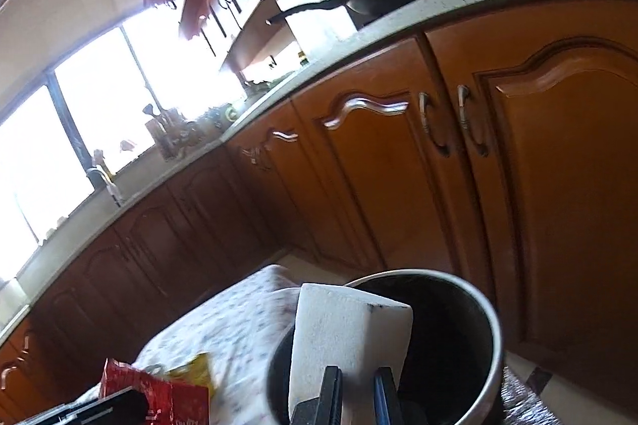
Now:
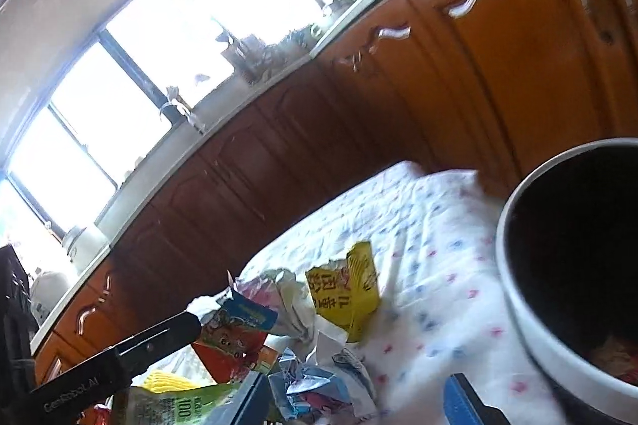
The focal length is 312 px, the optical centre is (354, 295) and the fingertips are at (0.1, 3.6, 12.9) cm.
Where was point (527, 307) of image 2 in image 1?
[270, 409]
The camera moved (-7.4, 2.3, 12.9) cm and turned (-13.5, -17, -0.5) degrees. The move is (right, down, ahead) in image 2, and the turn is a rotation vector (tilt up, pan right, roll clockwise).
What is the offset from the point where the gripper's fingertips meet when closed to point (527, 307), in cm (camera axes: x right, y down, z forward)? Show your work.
Same point in image 1: (270, 409)
Lens distortion: too large to triangulate
Estimated depth ~ 12.4 cm
Right of the camera ~ 7.7 cm
Down from the camera ~ 0.6 cm
Offset = (right, down, depth) - fingertips = (7.7, 0.6, 12.4) - (0.1, 3.6, 12.9) = (7.6, -3.0, -0.5) cm
Is that point where the fingertips would close? no
